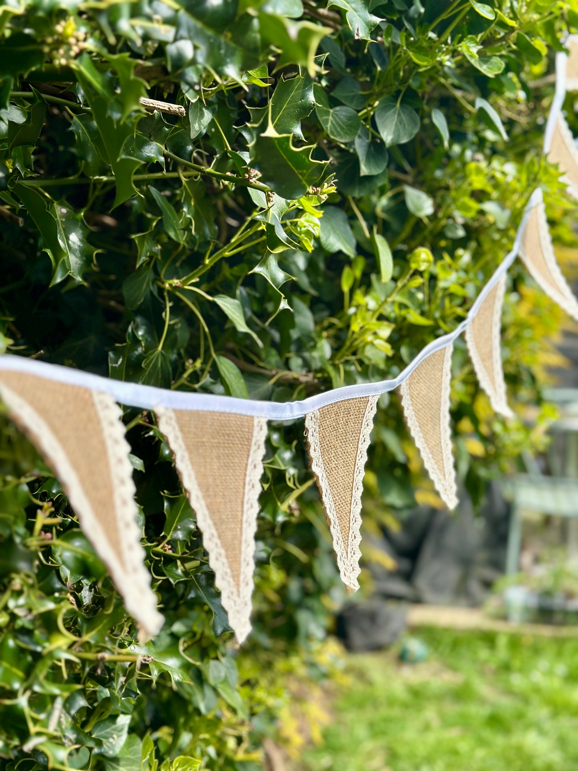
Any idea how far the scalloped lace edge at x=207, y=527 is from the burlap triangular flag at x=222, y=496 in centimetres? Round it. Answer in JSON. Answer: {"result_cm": 3}
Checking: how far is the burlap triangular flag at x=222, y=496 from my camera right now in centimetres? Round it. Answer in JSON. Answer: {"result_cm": 81}
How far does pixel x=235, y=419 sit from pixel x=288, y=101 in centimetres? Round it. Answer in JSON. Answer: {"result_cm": 29}
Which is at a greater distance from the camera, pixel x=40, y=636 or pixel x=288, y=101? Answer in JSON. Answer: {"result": "pixel x=288, y=101"}
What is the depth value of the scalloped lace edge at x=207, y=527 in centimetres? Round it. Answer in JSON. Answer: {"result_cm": 79}
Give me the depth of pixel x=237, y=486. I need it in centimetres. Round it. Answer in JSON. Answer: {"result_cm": 82}
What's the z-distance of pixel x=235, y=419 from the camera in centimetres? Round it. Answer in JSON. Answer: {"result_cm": 82}
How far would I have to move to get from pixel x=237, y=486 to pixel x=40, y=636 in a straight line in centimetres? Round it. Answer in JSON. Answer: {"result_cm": 19}
